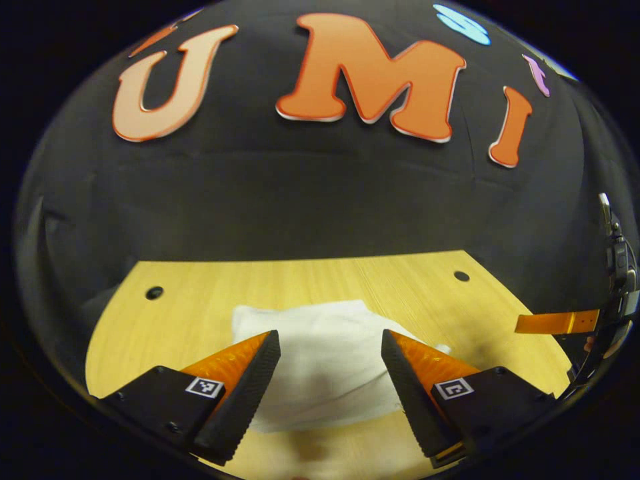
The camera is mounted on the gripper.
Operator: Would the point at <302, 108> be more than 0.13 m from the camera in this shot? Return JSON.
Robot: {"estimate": true}
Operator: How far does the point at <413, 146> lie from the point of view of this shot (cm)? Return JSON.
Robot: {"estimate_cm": 31.9}
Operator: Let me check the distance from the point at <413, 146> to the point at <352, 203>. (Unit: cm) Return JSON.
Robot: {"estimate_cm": 16.8}
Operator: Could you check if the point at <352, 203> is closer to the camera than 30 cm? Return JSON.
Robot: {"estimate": false}
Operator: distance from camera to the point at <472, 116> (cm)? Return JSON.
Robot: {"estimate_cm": 27.9}
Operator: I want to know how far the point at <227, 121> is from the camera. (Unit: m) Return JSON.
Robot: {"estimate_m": 0.246}
